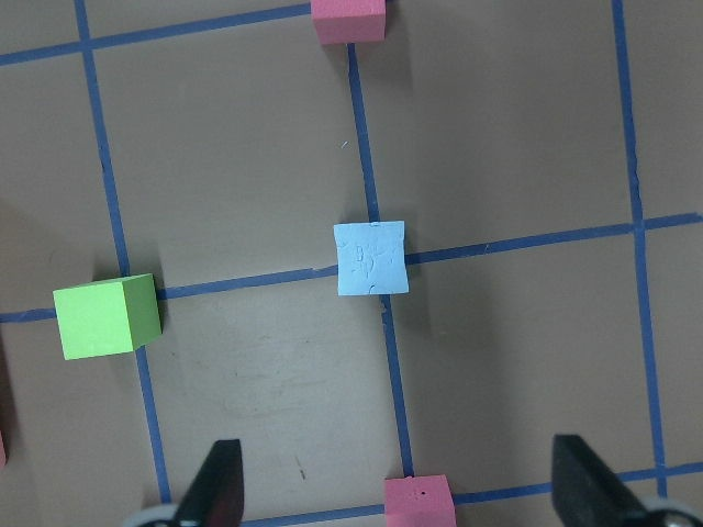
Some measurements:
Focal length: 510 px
Distance the end effector must still advance to come level with the green cube at <108, 316>? Roughly is fine. Reply in plain English.
=> The axial distance from the jaws to the green cube at <108, 316> is 28 cm.
The green cube at <108, 316> on the left side of the tool?
=> Yes
